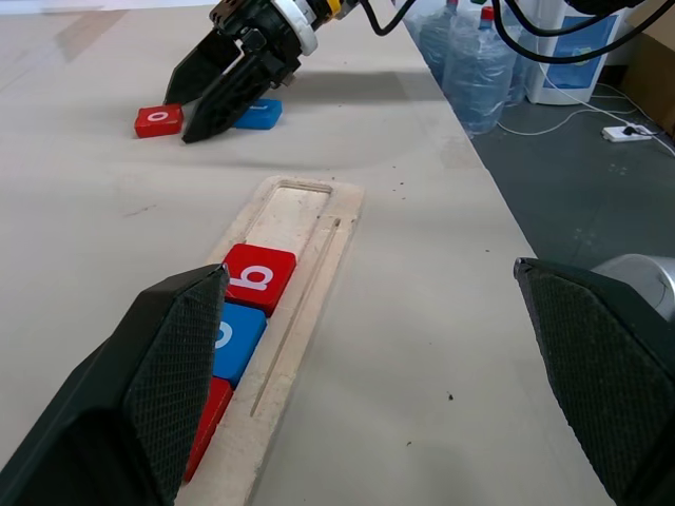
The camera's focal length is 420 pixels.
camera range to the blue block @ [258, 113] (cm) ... 27
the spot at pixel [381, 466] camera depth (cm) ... 12
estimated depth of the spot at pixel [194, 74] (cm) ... 30
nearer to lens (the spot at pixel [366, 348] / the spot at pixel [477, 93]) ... spot at pixel [366, 348]
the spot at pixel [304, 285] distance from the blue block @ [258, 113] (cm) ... 15
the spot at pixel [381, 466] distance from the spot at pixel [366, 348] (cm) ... 4
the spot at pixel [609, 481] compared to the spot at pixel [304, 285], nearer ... spot at pixel [609, 481]
